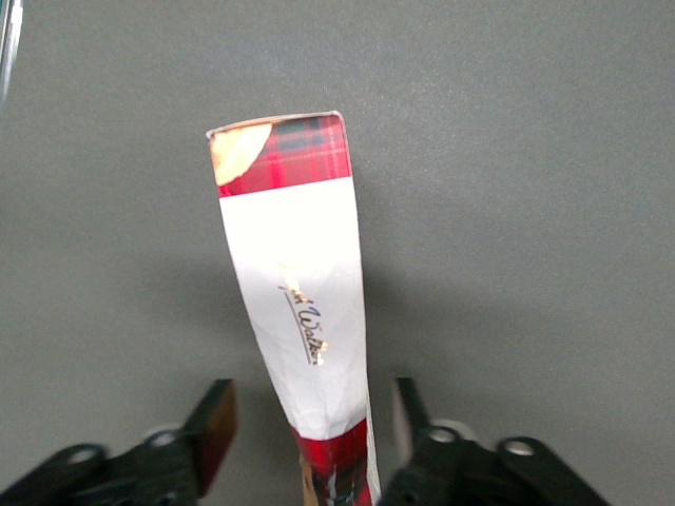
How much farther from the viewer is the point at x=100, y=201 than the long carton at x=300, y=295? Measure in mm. 98 mm
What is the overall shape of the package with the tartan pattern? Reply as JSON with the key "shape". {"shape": "long and rectangular"}
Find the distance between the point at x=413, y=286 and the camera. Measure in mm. 209 mm
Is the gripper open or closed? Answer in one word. Open
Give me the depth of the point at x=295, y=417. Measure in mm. 127 mm
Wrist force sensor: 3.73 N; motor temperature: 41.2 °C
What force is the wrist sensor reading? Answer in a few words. 3.73 N
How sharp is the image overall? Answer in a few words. Slightly soft and blurry
